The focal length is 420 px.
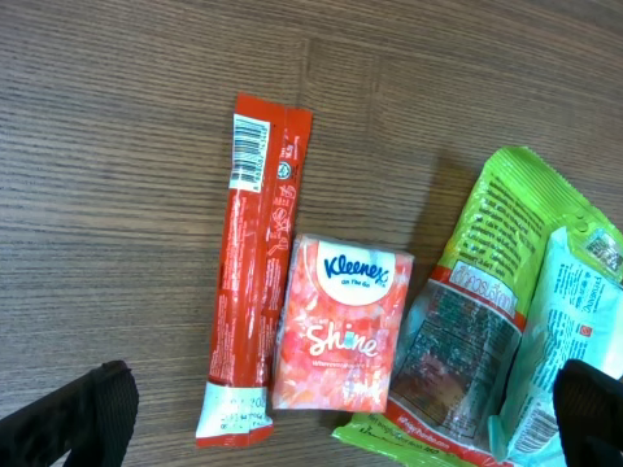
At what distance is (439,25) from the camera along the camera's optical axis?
0.707 feet

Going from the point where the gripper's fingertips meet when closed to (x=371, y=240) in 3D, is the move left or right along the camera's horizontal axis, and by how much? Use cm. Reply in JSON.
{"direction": "right", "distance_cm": 2.4}

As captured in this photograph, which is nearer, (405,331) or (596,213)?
(405,331)

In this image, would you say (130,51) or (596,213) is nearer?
(130,51)

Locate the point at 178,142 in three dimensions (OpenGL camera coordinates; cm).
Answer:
(-5.6, 3.9, -18.4)

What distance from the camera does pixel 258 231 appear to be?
18.7 centimetres

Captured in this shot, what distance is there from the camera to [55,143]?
17.2 centimetres

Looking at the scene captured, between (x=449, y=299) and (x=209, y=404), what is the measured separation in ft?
0.393

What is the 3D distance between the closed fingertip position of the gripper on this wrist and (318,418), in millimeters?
130

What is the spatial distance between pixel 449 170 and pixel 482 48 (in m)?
0.070

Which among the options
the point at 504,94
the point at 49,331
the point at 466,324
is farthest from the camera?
the point at 504,94

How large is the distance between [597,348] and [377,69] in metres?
0.176

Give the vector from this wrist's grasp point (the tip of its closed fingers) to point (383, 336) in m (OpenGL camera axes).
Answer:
(0.025, -0.012, -0.090)

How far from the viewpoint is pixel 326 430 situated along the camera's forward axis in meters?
0.212

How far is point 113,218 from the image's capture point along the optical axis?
0.180m

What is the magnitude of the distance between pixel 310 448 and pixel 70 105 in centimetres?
18.8

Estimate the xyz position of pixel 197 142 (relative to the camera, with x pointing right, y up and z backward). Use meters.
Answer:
(-0.048, 0.039, -0.186)

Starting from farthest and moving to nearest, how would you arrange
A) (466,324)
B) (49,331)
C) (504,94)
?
(504,94), (466,324), (49,331)

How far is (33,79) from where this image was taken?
0.552 feet

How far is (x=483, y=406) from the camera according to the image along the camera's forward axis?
0.661 ft

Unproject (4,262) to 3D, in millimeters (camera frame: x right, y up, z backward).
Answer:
(-117, -11, -170)

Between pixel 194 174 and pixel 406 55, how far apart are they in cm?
12.1

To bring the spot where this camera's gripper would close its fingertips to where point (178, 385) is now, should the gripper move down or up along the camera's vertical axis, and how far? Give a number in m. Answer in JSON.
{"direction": "down", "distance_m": 0.034}

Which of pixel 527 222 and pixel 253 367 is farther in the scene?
pixel 527 222

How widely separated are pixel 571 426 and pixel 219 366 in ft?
0.452

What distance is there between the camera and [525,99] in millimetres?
234

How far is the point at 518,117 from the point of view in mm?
234
